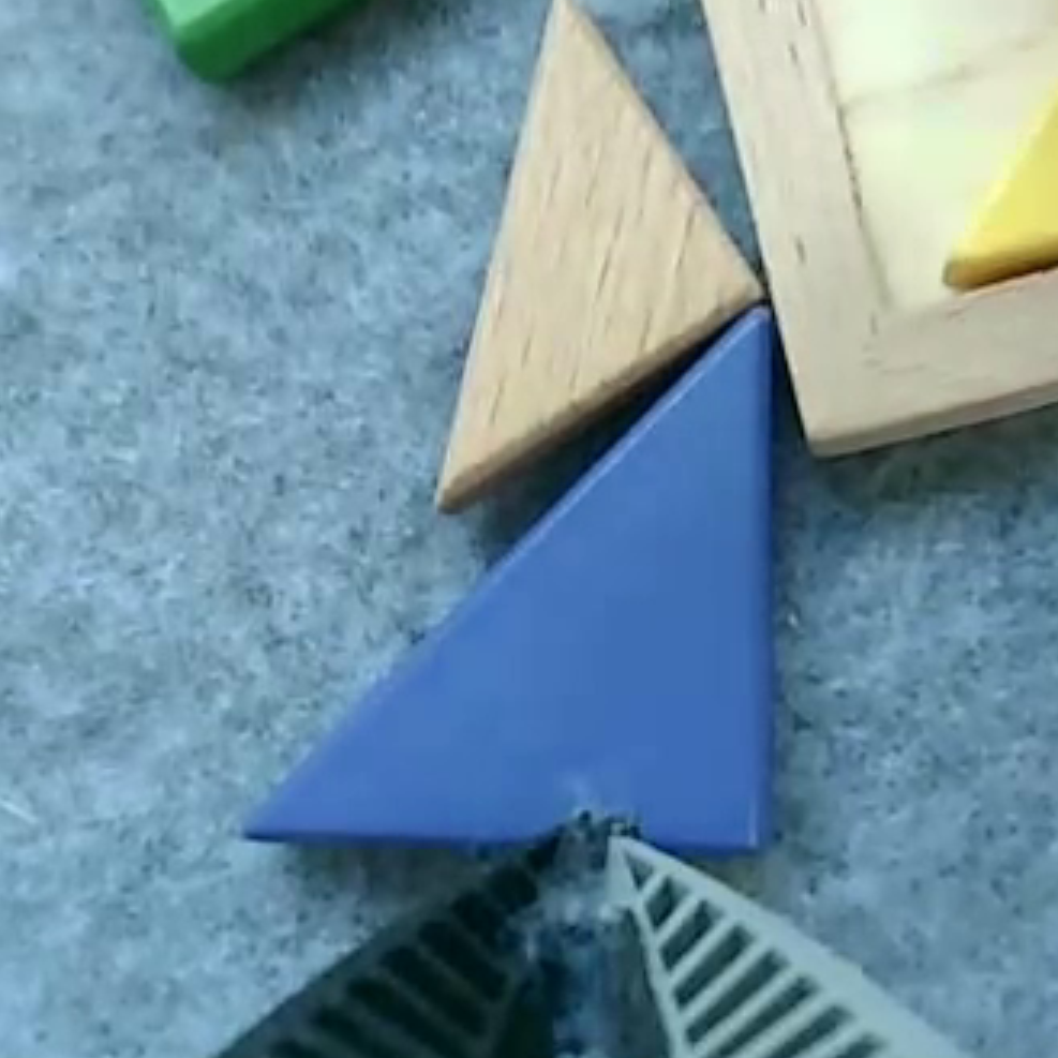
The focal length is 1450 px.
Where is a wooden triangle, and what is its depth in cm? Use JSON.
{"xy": [593, 242], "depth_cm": 12.5}
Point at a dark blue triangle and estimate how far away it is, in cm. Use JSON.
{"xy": [593, 660], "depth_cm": 12.2}
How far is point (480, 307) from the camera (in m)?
0.135
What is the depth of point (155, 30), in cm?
14.2
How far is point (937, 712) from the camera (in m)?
0.127
